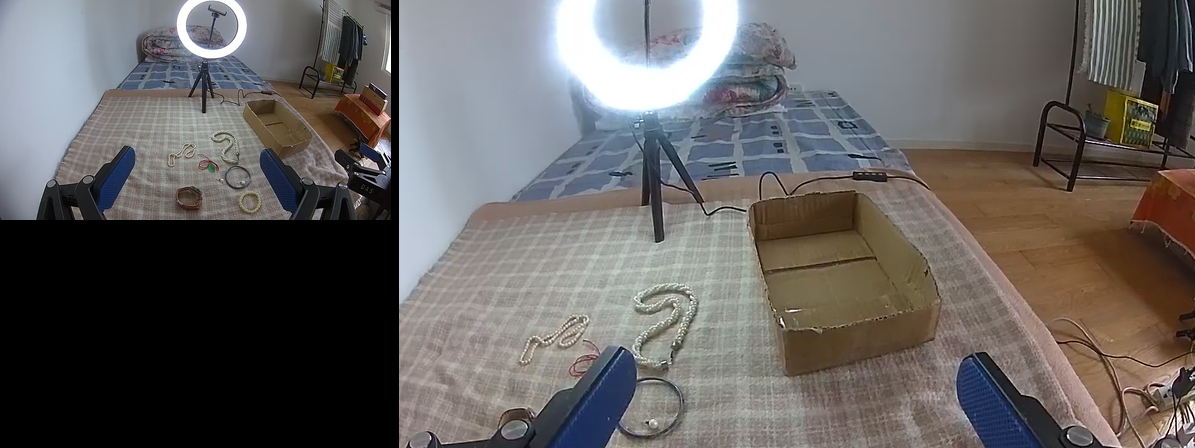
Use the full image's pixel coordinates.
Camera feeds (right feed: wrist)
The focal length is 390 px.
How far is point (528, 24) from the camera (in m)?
0.813
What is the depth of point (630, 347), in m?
0.390
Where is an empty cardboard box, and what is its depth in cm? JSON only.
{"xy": [853, 341], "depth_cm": 34.9}
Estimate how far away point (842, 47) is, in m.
1.662
